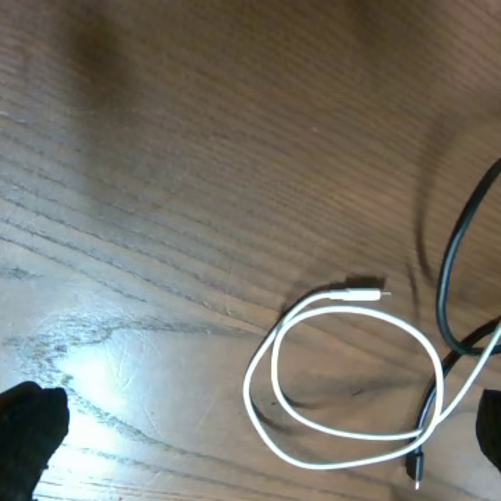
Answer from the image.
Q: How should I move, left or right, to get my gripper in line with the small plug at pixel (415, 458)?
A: right
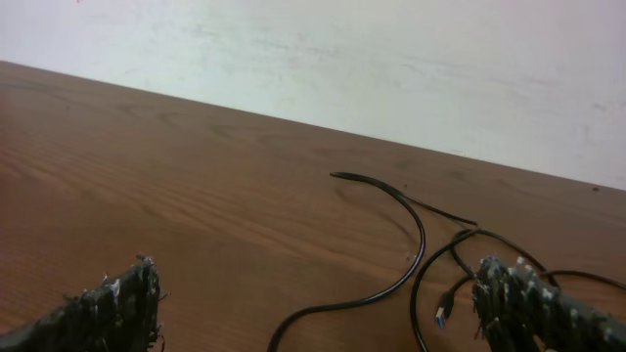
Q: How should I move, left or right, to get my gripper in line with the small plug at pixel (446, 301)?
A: right
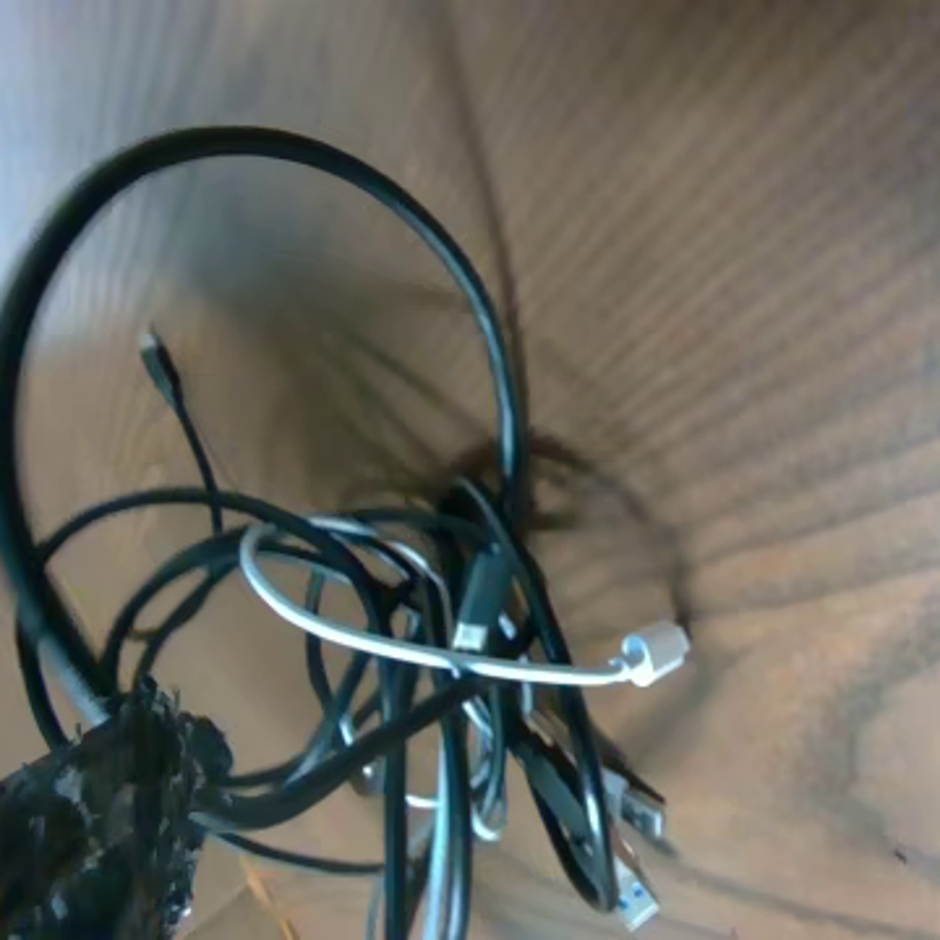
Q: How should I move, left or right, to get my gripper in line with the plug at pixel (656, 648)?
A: right
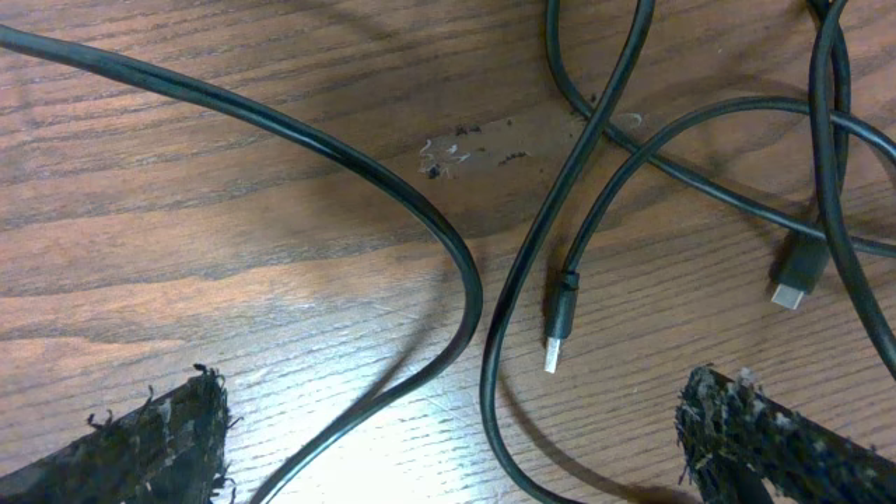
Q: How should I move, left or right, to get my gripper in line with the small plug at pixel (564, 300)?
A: right
